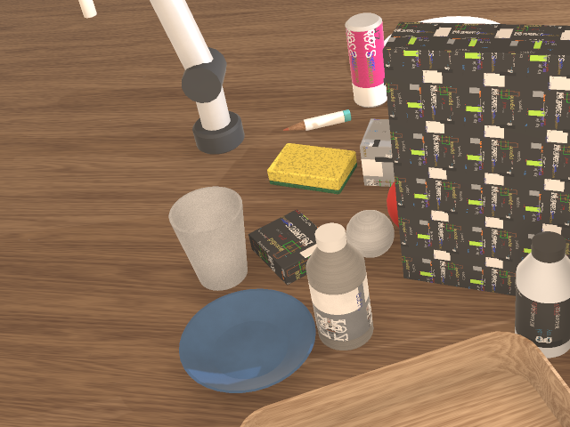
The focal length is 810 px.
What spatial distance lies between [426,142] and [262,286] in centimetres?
27.8

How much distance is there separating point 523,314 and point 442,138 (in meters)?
0.19

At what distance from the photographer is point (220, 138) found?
3.871 feet

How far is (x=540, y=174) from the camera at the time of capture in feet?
2.55

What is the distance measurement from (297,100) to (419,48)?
1.804ft

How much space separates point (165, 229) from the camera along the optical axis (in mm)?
1078

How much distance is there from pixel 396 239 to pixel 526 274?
237 millimetres

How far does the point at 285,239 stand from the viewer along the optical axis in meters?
0.98

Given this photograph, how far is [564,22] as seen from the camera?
134.1 centimetres

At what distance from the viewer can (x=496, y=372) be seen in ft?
2.66

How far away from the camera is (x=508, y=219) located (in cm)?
82.5

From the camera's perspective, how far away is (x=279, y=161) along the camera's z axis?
43.96 inches

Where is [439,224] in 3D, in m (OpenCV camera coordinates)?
(0.163, 0.012, 0.864)

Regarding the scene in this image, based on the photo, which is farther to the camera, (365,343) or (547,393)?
(365,343)

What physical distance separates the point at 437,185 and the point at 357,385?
0.22 meters

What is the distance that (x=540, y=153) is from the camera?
2.504 ft

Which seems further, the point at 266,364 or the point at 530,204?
the point at 266,364

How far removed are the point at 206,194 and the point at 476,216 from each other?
31.8 cm

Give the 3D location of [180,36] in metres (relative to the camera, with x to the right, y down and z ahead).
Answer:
(-0.142, -0.242, 1.096)

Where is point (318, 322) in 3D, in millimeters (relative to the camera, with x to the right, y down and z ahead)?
(35, 116, 861)
